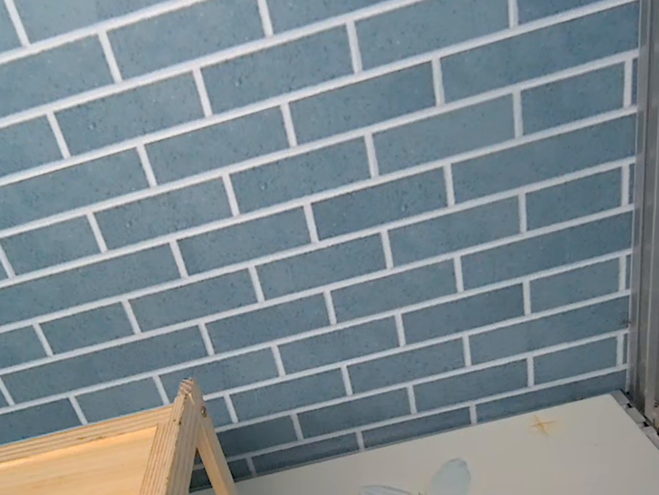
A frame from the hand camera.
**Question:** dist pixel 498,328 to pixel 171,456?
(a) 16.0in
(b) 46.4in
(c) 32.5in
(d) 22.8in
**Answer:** (a) 16.0in

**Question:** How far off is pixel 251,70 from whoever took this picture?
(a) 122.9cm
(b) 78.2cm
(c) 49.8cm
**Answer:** (c) 49.8cm

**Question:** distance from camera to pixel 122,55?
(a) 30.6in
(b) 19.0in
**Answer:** (b) 19.0in

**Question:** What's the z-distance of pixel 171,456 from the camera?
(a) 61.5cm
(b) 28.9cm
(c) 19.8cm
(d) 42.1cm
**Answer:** (b) 28.9cm

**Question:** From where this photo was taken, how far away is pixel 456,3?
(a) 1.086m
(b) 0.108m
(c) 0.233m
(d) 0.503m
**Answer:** (d) 0.503m

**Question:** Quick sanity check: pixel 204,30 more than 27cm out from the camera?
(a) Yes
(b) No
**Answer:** (a) Yes

